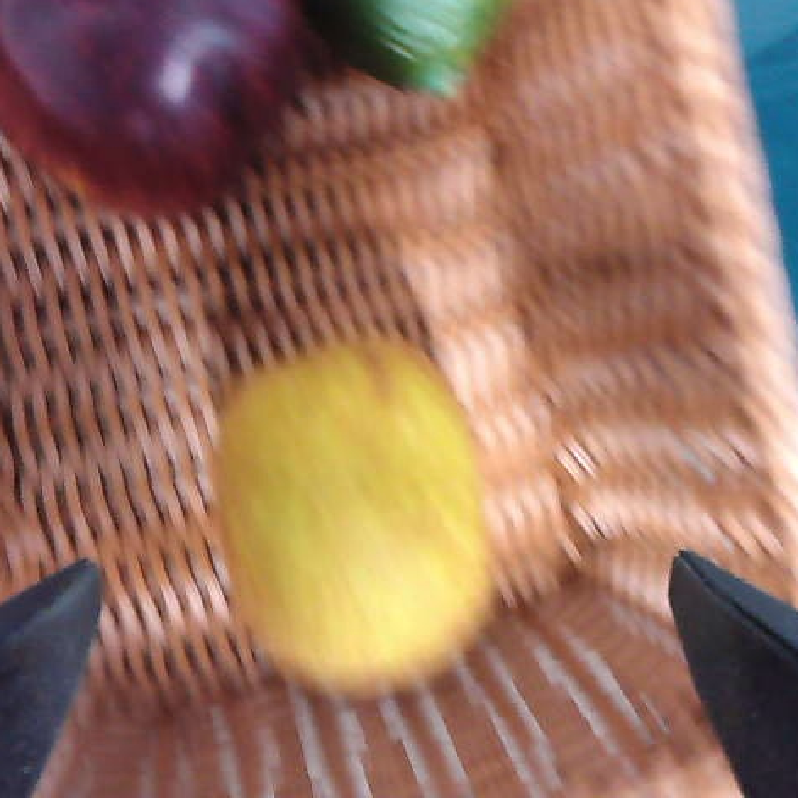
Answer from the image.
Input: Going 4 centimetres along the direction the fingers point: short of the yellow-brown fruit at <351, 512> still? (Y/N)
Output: N
